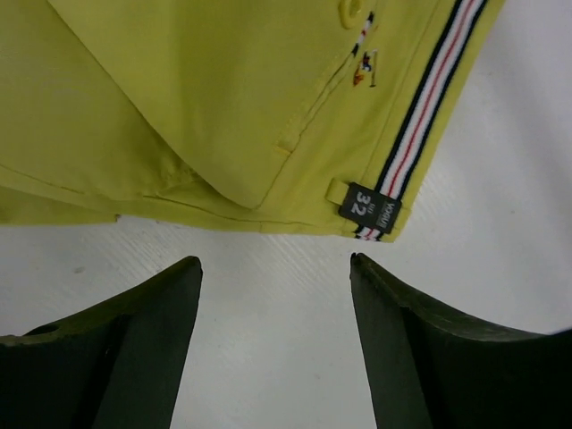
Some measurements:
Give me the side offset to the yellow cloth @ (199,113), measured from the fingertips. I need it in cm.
3.4 centimeters to the left
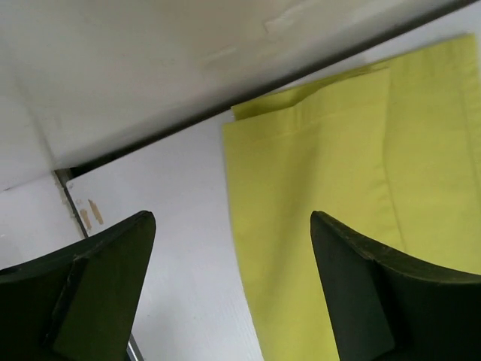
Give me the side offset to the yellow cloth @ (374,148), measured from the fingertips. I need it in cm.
11.4 centimeters to the right
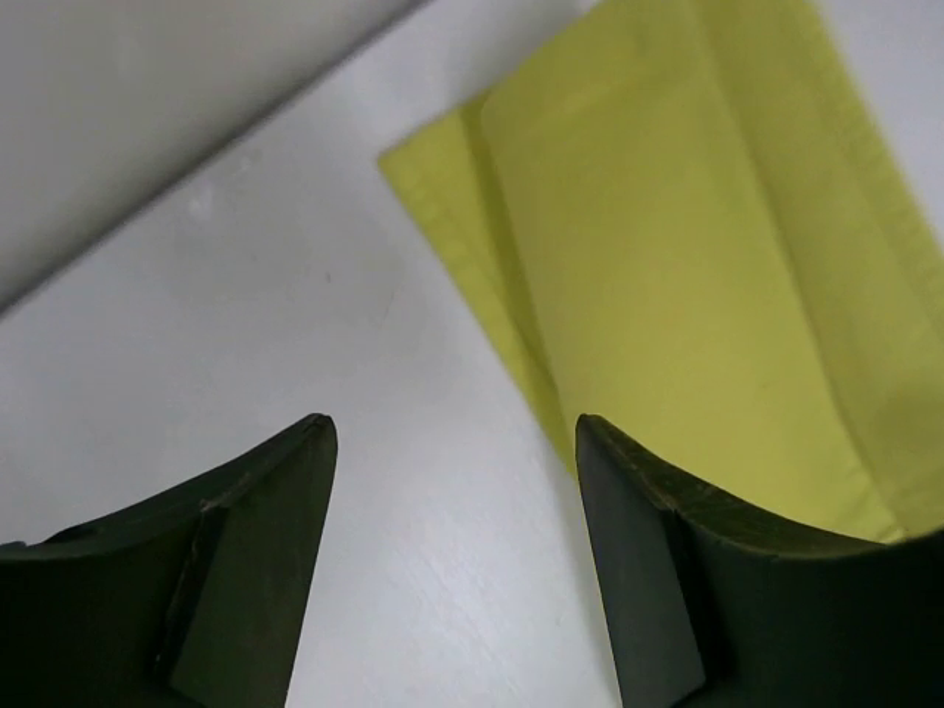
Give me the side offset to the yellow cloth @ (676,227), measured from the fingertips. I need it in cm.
9.5 centimeters to the right
